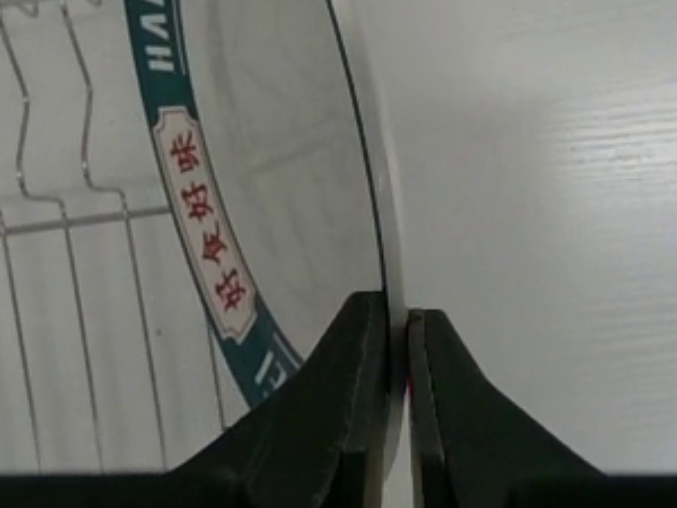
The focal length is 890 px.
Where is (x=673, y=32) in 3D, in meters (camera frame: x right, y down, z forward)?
(0.146, -0.096, 0.372)

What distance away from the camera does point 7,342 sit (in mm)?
451

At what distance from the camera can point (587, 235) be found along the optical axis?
0.388 metres

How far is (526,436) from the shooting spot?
3.58 inches

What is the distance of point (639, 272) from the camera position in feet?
1.264

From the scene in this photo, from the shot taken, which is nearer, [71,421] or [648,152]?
[648,152]

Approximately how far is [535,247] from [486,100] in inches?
2.73

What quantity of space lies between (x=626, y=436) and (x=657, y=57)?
0.554 feet

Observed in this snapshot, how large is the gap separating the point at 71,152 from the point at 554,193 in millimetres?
229

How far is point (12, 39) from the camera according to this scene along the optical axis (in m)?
0.435

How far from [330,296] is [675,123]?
24.2 cm

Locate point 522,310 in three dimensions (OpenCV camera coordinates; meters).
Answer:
(0.083, 0.025, 0.397)

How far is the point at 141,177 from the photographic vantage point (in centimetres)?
42.7

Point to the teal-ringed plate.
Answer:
[244, 93]

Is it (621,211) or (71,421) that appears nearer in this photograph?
(621,211)

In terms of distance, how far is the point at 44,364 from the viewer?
44.8 centimetres

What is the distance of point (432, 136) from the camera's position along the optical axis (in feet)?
1.304

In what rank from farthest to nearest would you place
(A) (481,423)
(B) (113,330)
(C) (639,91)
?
(B) (113,330), (C) (639,91), (A) (481,423)
